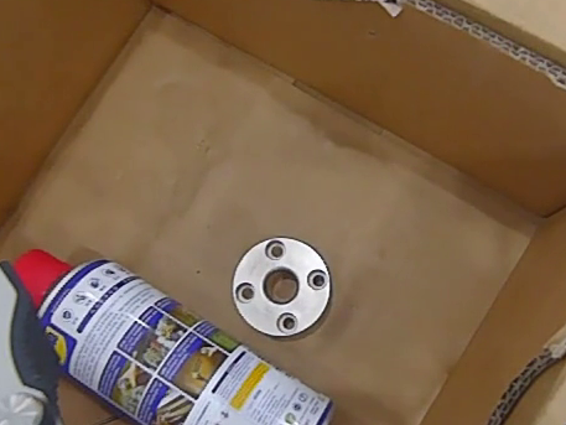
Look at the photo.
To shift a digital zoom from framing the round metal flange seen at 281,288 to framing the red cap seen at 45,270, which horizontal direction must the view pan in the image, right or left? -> Left.
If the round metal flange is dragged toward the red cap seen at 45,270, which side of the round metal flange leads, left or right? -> Left.
